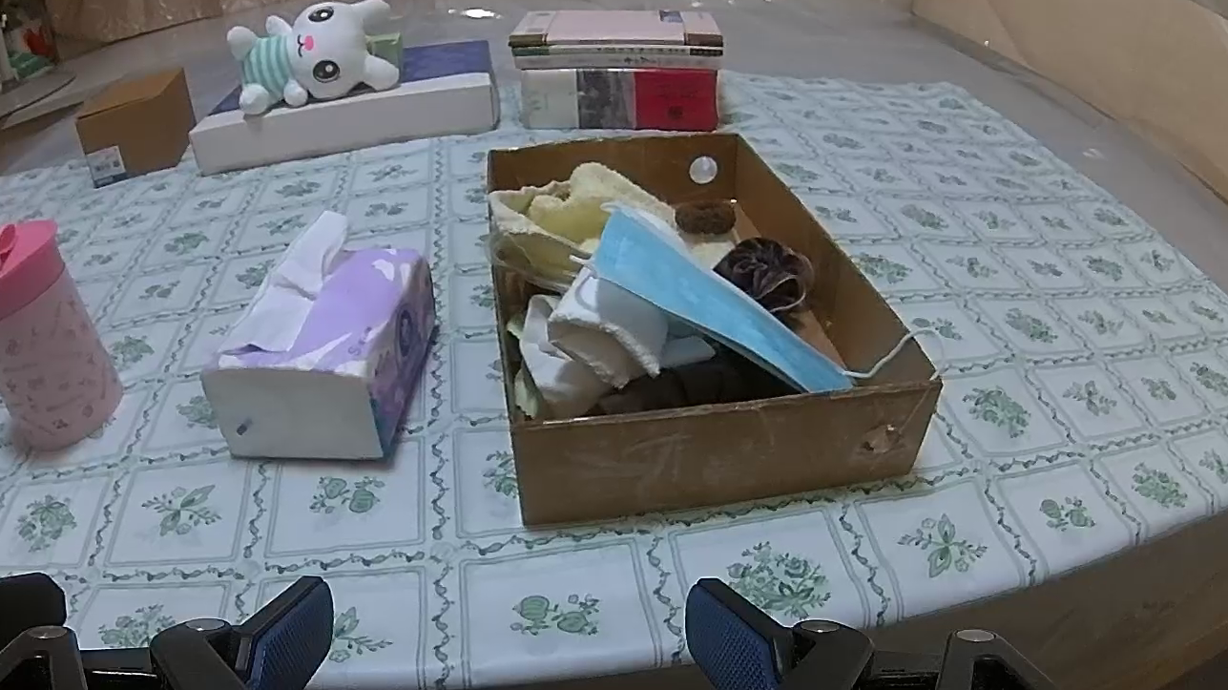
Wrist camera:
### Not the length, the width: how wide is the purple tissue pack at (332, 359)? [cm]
10.5cm

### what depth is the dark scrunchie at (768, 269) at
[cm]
42.8cm

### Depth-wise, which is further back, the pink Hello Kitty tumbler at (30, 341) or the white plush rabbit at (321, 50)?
the white plush rabbit

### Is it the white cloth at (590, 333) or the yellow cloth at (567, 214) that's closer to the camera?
the white cloth

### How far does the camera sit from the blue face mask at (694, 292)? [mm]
354mm

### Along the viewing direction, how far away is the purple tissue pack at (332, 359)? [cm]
34.5cm

